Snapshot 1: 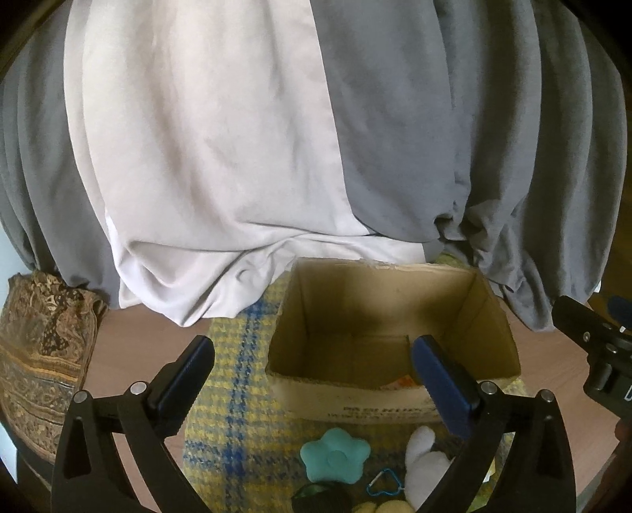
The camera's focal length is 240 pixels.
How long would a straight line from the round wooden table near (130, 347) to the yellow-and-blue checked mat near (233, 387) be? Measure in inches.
approximately 9.8 inches
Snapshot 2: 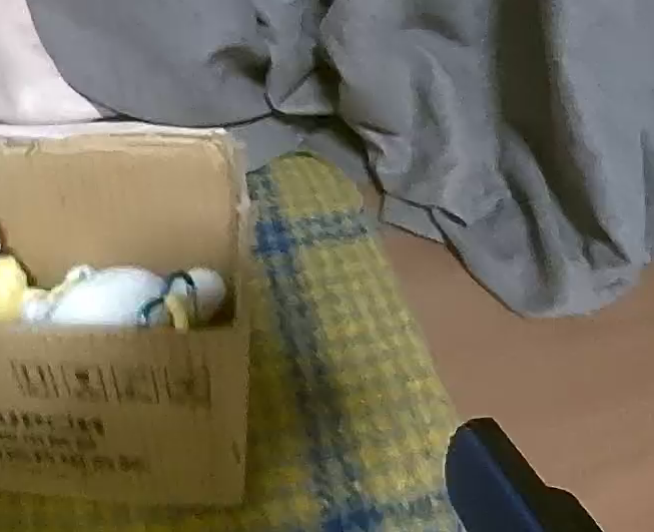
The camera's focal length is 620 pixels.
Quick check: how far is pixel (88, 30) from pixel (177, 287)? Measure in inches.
approximately 10.4 inches
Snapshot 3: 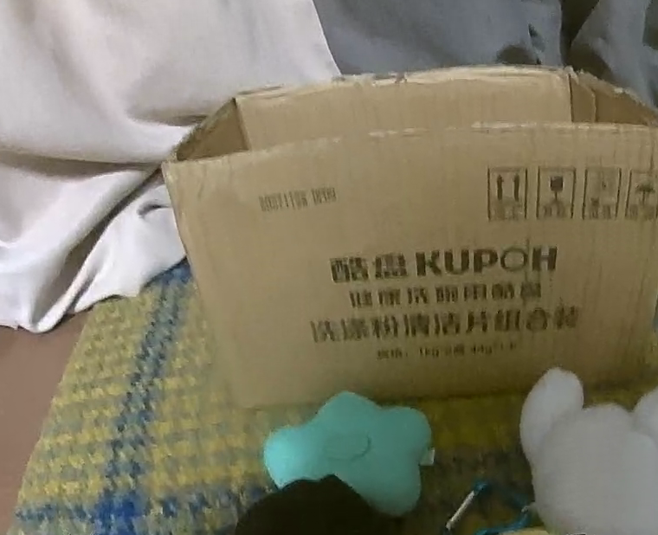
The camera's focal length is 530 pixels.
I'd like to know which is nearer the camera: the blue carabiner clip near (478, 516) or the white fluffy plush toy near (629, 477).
the white fluffy plush toy
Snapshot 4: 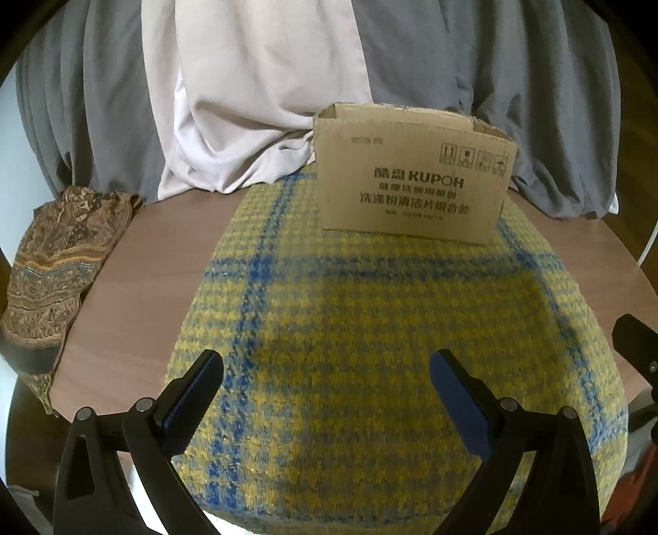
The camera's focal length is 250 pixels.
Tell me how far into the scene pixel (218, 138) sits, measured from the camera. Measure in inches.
approximately 15.9 inches
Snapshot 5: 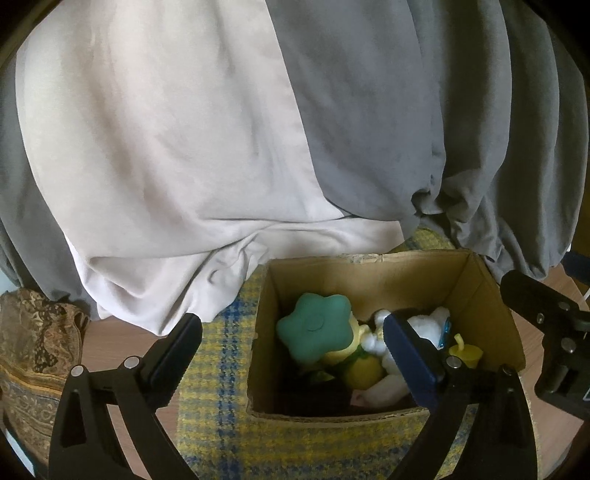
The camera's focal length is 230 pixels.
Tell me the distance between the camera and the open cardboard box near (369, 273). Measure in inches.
approximately 8.9 inches
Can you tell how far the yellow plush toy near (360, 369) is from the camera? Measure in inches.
approximately 8.6 inches
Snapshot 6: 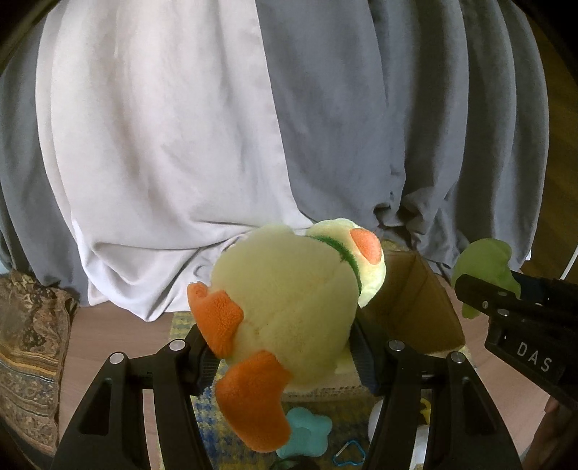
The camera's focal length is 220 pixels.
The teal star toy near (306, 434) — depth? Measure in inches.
approximately 7.8 inches
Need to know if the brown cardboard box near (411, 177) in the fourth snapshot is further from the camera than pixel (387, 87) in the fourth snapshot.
no
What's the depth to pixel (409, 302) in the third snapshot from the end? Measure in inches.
approximately 9.6 inches
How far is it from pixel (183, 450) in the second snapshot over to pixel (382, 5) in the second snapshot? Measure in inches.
approximately 12.2 inches
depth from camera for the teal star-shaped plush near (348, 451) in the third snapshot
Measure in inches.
approximately 9.1 inches
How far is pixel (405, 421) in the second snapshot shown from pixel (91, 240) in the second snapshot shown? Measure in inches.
approximately 8.9 inches
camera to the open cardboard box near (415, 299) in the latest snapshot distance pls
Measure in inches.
approximately 10.6 inches
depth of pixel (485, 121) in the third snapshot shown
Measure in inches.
approximately 13.4 inches
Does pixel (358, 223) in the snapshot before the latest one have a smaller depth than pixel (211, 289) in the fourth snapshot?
no
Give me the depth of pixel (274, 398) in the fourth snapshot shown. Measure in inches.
approximately 7.3 inches
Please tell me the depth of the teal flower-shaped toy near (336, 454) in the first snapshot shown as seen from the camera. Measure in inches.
approximately 8.5 inches
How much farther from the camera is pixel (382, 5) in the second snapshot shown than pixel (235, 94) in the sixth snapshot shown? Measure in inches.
4.8 inches
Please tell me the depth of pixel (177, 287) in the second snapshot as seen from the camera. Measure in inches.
approximately 12.9 inches
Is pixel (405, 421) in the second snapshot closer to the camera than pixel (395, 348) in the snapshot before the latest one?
no
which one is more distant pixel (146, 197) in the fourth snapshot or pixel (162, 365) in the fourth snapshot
pixel (146, 197) in the fourth snapshot
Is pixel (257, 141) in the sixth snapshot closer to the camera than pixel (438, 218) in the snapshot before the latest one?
yes
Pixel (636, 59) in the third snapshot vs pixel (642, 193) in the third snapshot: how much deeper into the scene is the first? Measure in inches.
approximately 8.0 inches
